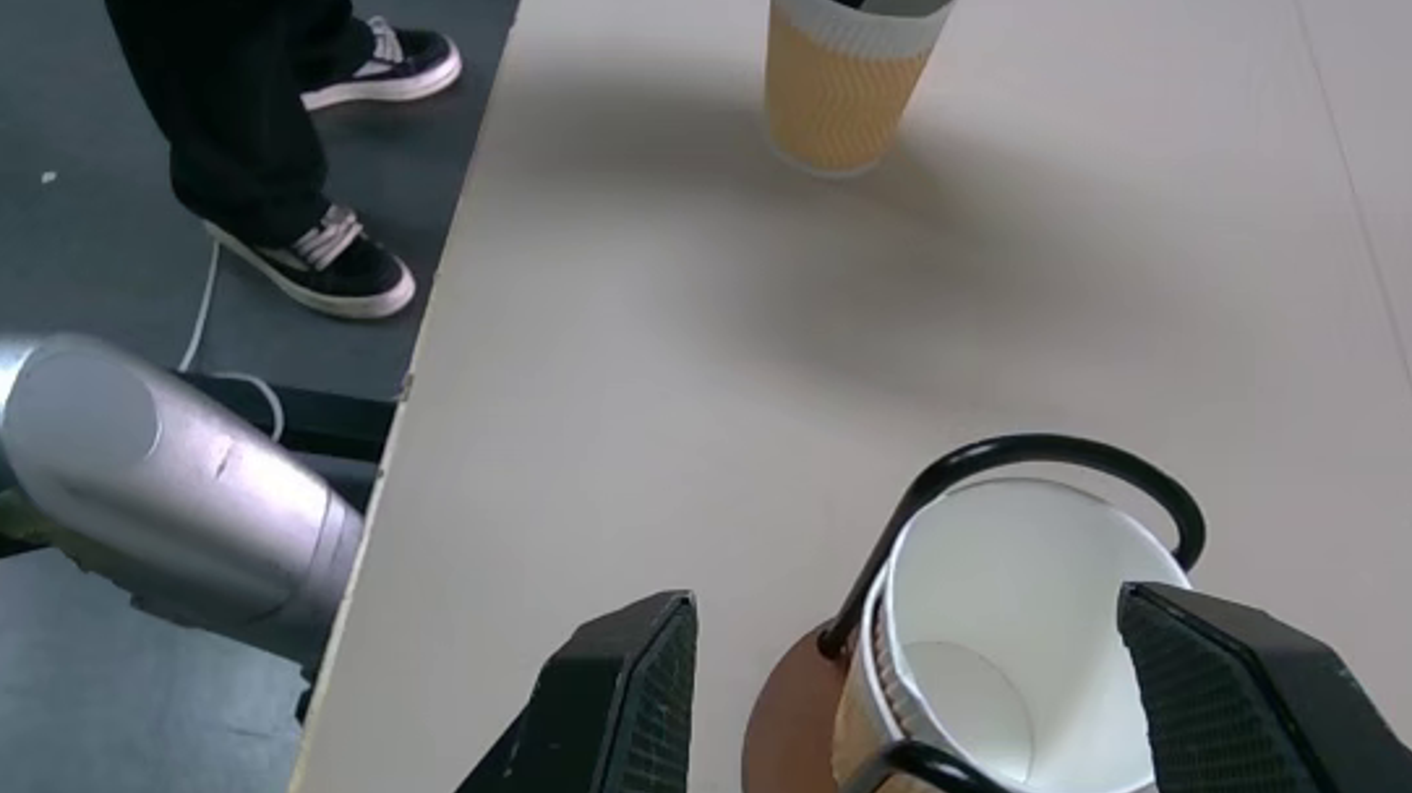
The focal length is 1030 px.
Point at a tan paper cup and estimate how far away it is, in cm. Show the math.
Location: (844, 66)
Edge pixels: (771, 30), (935, 39)
Span in the image = √((935 - 771)² + (39 - 30)²) = 164 px
True span ≈ 5.8 cm
Depth = focal length · true span / span in the image = 1030 · 5.8 / 164 = 36.4 cm
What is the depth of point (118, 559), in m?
0.40
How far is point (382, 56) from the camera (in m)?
1.33
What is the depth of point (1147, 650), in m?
0.10
